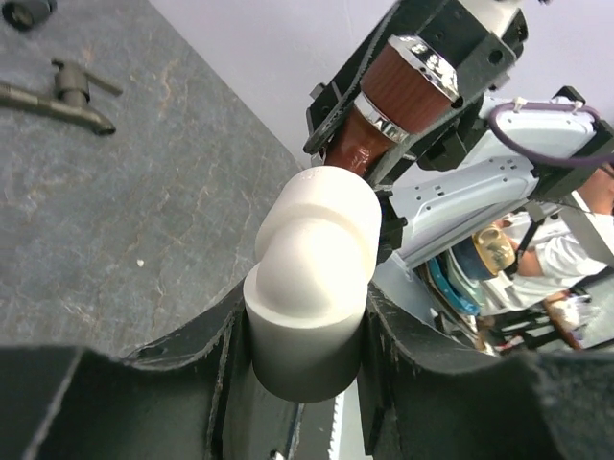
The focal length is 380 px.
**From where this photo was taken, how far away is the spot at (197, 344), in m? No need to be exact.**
0.08m

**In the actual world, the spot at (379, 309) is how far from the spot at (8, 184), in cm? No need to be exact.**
33cm

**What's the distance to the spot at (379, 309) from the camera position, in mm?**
101mm

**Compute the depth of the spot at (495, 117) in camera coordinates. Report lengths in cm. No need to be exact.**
37cm

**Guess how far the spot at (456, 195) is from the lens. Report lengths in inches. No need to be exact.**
19in

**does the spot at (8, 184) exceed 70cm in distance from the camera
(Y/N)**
N

